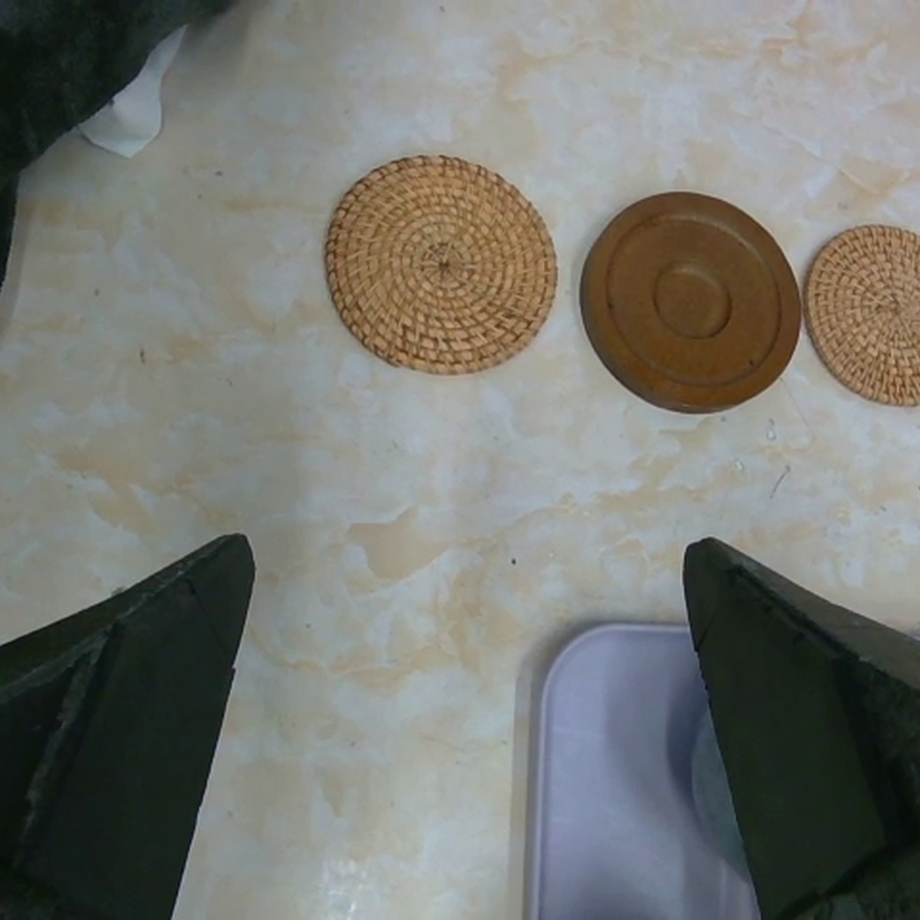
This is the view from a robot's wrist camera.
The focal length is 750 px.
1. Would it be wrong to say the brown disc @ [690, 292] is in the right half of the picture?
No.
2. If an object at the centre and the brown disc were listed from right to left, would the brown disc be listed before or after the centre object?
Before.
